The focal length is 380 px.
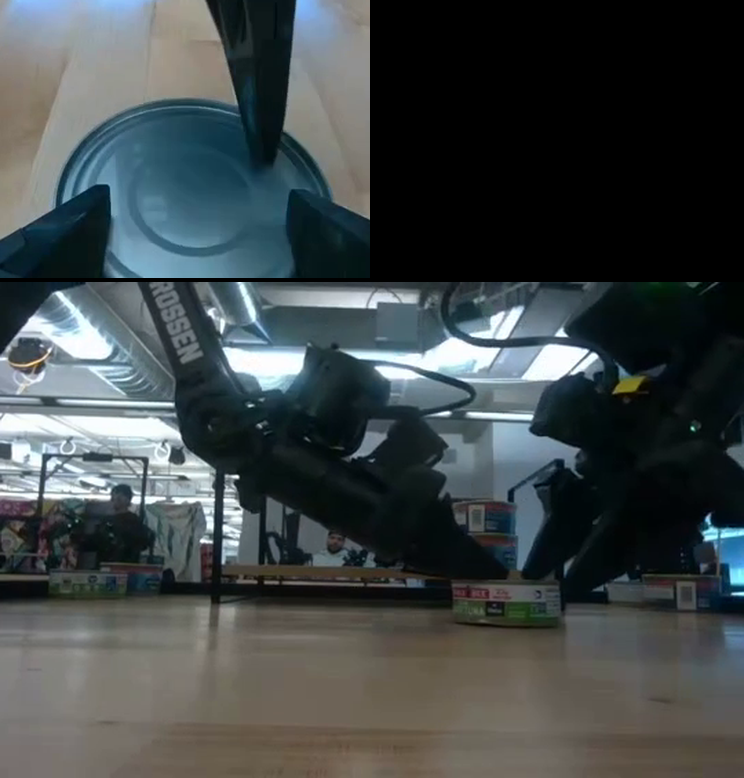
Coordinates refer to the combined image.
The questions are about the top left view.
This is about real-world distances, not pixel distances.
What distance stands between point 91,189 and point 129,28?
0.635 feet

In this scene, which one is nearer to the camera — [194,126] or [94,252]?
[94,252]

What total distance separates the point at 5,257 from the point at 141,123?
0.078 m

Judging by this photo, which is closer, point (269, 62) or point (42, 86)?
point (269, 62)

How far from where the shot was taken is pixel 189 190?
0.118 metres

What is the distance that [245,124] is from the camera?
0.128 metres

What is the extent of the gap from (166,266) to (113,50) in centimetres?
18.0

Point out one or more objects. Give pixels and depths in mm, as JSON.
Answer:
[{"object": "grey-topped tin", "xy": [191, 206], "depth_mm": 115}]

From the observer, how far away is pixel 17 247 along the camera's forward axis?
66 millimetres

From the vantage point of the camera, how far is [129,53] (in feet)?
0.814

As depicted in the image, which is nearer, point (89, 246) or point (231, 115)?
point (89, 246)

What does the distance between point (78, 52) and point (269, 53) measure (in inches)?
6.48

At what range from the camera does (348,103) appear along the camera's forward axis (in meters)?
0.230

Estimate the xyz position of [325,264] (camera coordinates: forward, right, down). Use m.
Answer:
(0.088, 0.032, 0.029)

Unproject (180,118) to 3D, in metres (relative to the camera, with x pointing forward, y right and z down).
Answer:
(0.137, -0.002, -0.007)

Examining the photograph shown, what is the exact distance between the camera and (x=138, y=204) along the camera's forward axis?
114 mm

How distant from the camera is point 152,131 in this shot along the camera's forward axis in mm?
132

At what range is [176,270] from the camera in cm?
10.2
